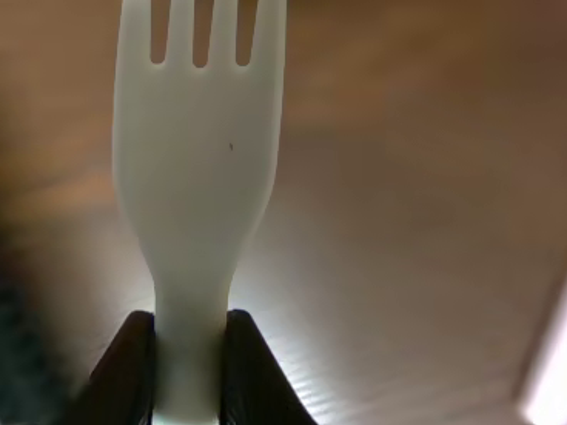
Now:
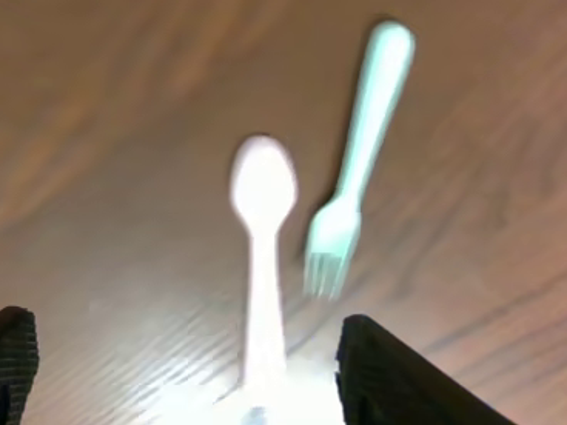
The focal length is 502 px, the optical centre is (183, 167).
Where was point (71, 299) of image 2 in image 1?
[337, 244]
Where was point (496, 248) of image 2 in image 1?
out of view
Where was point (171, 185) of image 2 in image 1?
[510, 136]
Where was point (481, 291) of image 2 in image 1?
out of view
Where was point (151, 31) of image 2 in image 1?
out of view
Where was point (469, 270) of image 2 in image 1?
out of view
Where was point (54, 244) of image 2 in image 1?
[338, 172]
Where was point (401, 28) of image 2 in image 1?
out of view
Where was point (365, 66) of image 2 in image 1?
out of view
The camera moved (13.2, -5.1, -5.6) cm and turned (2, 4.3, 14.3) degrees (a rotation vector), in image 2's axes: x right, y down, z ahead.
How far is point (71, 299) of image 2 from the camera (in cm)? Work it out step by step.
Match in image 1: (337, 244)
Lens distortion: small
With the camera's turn undone = (337, 244) rotated by (-2, -4.3, -14.3) degrees = (314, 225)
Disparity in x = 314 - 71 = 243 px
Pixels from centre = 314 - 183 = 131 px
Depth = (focal length * move right - pixels from centre * move ahead) / disparity = (502 * 13.2 - 131 * (-5.6)) / 243 = (6626.4 - (-733.6)) / 243 = 7360 / 243 = 30.3 cm
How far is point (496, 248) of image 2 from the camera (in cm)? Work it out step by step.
Match in image 1: out of view, so can't triangulate
Depth ~ 29.4 cm
